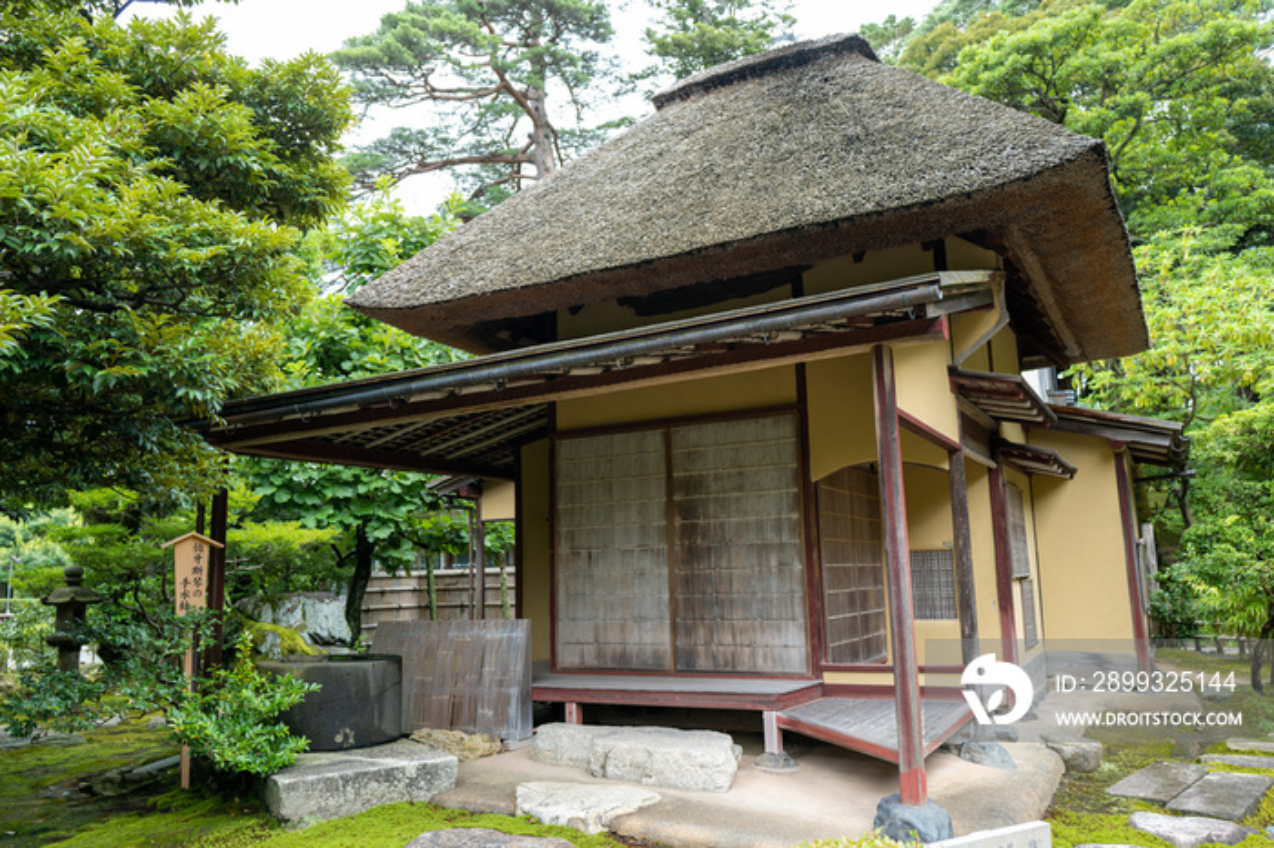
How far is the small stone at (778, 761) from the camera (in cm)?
520.7
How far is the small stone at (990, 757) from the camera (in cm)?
536.7
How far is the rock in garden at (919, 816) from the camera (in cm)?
392.8
